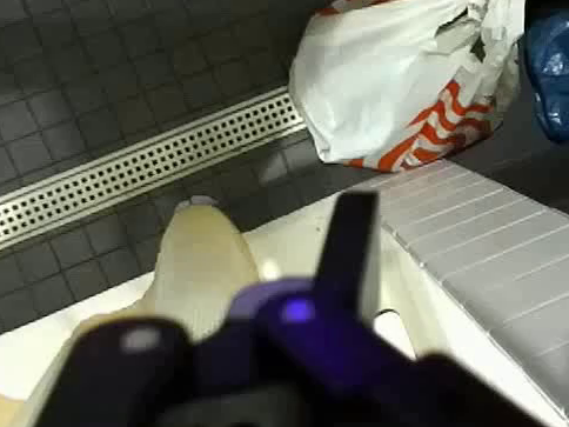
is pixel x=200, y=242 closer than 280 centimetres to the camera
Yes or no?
yes
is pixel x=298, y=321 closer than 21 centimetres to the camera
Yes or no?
yes
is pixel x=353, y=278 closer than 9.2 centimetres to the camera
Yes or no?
no
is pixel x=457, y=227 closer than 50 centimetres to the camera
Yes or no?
no
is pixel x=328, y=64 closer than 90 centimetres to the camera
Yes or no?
no
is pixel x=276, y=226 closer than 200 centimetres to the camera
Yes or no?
yes
